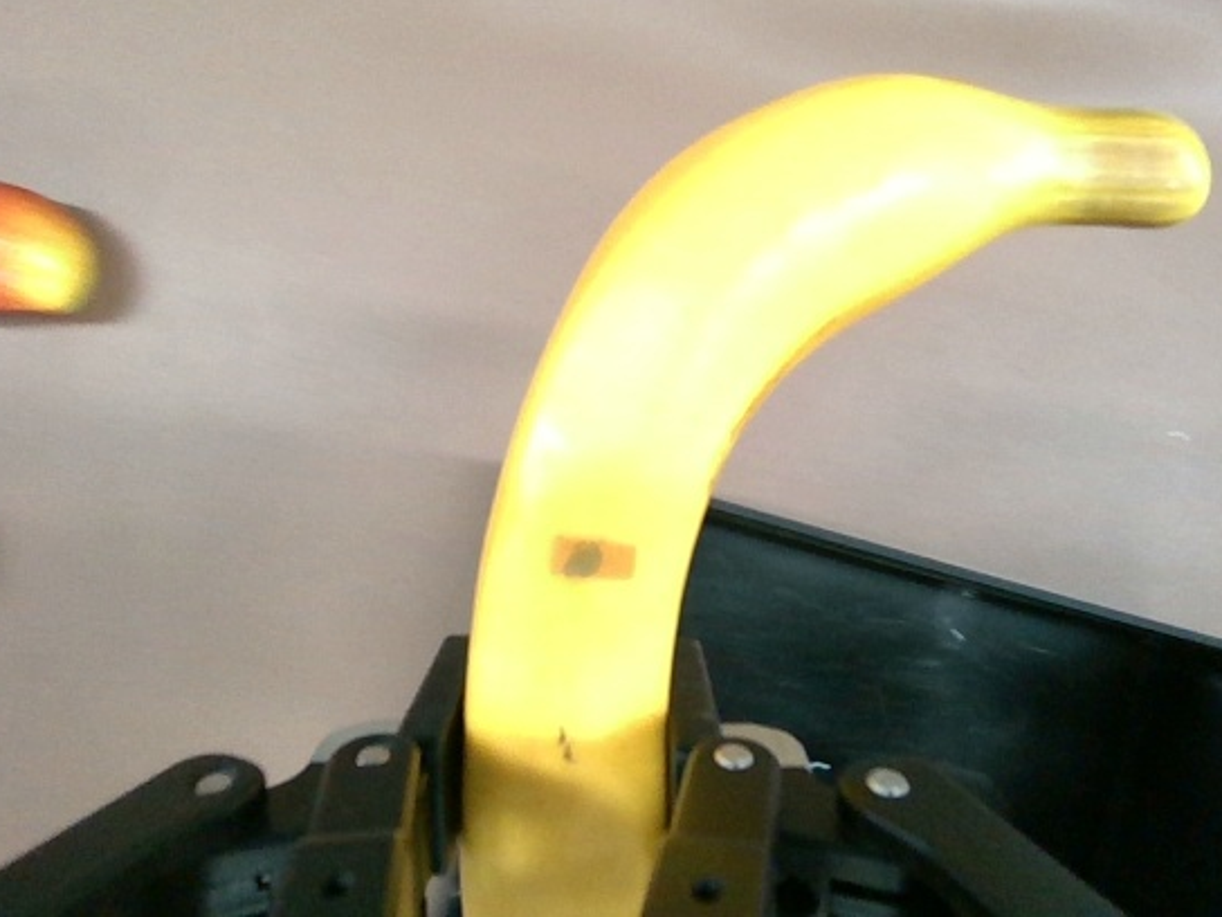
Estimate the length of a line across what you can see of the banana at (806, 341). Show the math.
Actual span ≈ 13.1 cm
Edges: (465, 769), (1000, 98)
Span in the image = √((1000 - 465)² + (769 - 98)²) = 858 px
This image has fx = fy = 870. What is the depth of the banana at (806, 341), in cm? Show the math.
Depth = focal length × actual span / span in the image = 870 × 13.1 / 858 = 13.3 cm
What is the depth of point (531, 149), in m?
0.449
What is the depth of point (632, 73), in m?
0.452
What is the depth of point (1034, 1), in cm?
45.7
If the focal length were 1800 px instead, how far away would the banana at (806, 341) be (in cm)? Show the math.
Depth = focal length × actual span / span in the image = 1800 × 13.1 / 858 = 27.5 cm
